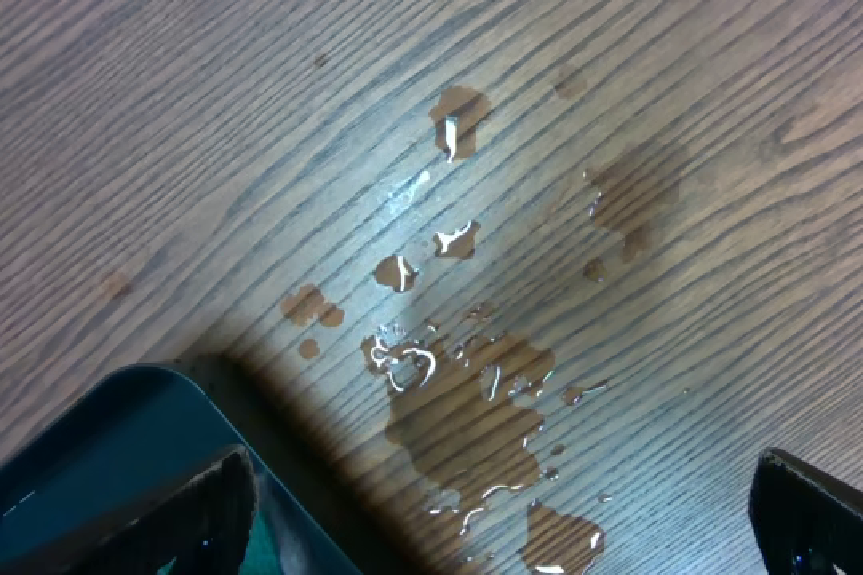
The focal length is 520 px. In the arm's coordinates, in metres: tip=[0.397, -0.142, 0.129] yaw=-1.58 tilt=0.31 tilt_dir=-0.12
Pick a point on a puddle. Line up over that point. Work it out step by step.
Puddle: at (475, 401)
Where the gripper would land: (491, 327)
Error right in the picture ≈ -0.008 m
Error up in the picture ≈ -0.033 m
Picture right, in the arm's axes = (cos(yaw), sin(yaw)) = (cos(-1.58), sin(-1.58)) = (-0.009, -1.000)
Picture up, in the arm's axes = (-sin(yaw), cos(yaw)) = (1.000, -0.009)
Move = error right × picture right + error up × picture up = -0.008 × (-0.009, -1.000) + (-0.033) × (1.000, -0.009) = (-0.033, 0.008) m
New position = tip + move = (0.397, -0.142) + (-0.033, 0.008) = (0.364, -0.134) m
Length of the move = √((-0.033)² + 0.008²) = 0.034 m
Lined up already (within 0.02 m)? 0.034 ≥ 0.02, so no
